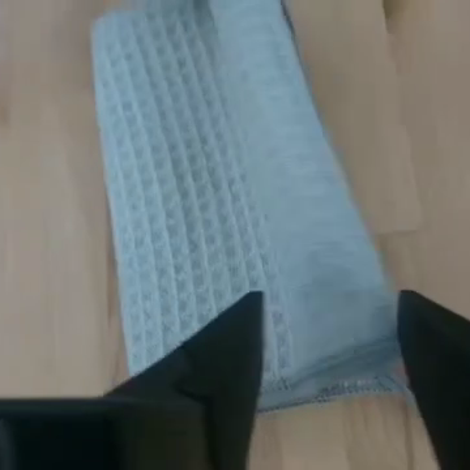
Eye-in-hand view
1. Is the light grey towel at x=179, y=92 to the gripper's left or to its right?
left
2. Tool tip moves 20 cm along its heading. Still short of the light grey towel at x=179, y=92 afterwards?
nope
